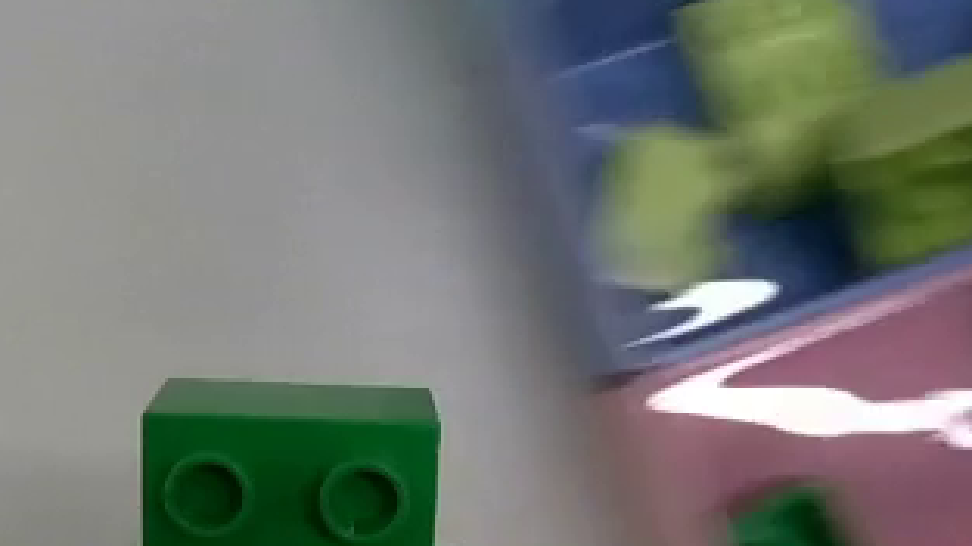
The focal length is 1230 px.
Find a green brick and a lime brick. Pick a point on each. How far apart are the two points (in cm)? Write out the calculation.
Green brick: pixel (290, 497), depth ~ 12.7 cm
Lime brick: pixel (945, 165), depth ~ 24.8 cm
Difference across the image ~ 14.2 cm
Depth difference = 24.8 - 12.7 = 12.1 cm
Total distance = sqrt(difference across the image**2 + depth difference**2) = sqrt(14.2**2 + 12.1**2) = 18.7 cm
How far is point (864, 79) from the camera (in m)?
0.257
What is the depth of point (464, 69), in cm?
28.5
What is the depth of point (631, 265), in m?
0.264
